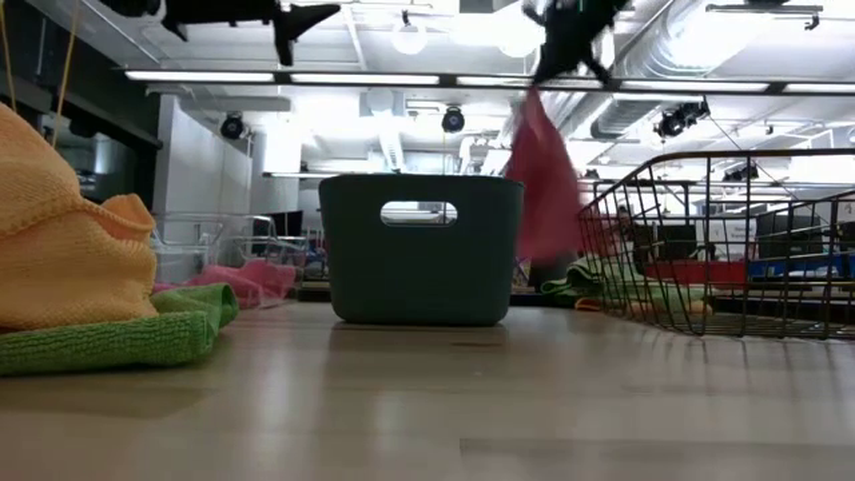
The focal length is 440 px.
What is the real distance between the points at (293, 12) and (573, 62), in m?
0.409
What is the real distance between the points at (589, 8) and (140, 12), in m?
0.576
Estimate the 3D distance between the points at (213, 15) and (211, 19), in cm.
0.8
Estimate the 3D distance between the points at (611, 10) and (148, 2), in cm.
58.4
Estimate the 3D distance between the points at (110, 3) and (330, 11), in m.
0.256
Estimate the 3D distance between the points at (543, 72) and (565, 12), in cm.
8.8
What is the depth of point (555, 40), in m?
0.625
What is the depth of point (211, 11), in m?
0.548
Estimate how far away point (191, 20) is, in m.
0.557
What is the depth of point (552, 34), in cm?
62.9
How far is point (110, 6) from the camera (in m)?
0.512
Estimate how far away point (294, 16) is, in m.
0.591
